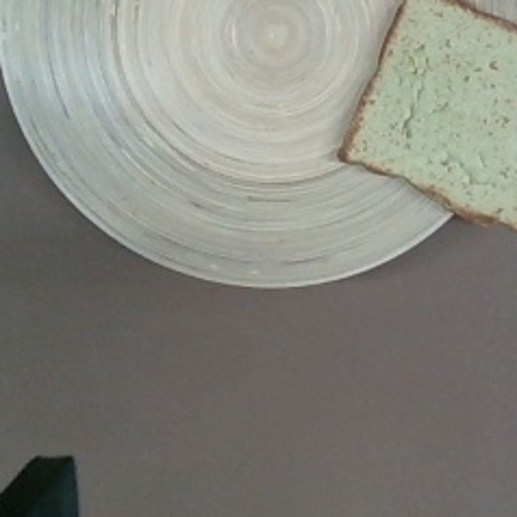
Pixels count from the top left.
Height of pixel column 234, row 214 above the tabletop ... 0.020 meters
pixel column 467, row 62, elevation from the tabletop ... 0.047 meters
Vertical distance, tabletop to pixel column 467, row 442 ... 0.000 meters
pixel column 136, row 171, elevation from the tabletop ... 0.019 meters
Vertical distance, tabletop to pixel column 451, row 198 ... 0.052 meters
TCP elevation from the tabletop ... 0.373 meters
